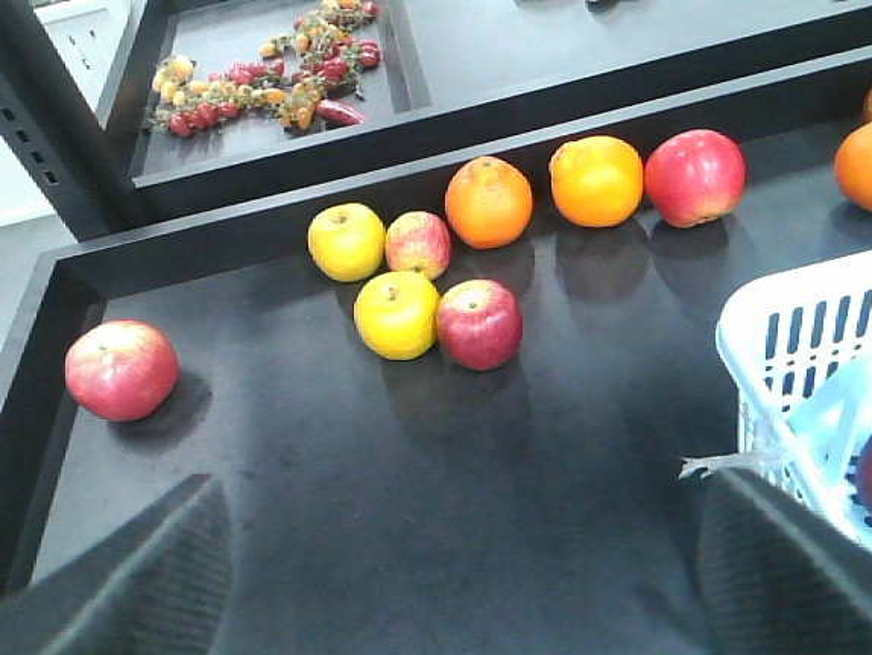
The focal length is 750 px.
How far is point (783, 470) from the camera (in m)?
0.426
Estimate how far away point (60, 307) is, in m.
0.784
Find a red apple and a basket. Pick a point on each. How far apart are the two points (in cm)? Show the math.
Red apple: pixel (119, 365), depth ≈ 66.1 cm
Basket: pixel (831, 345), depth ≈ 53.5 cm
Gap in the image plane ≈ 56.2 cm
Depth gap = 66.1 - 53.5 = 12.6 cm
Total distance = sqrt(gap in the image plane^2 + depth gap^2) = sqrt(56.2^2 + 12.6^2) = 57.6 cm
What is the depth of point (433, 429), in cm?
64.1
